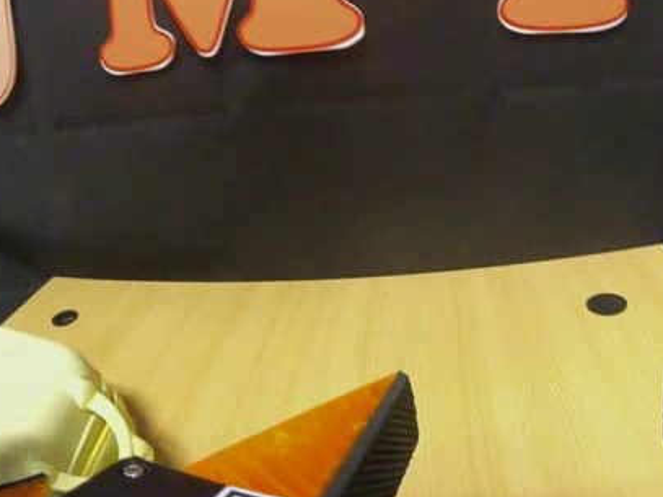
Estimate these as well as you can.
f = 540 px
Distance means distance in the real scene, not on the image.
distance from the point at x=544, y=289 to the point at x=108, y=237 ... 670 millimetres
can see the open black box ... no
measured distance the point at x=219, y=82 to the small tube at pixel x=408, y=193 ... no small tube visible
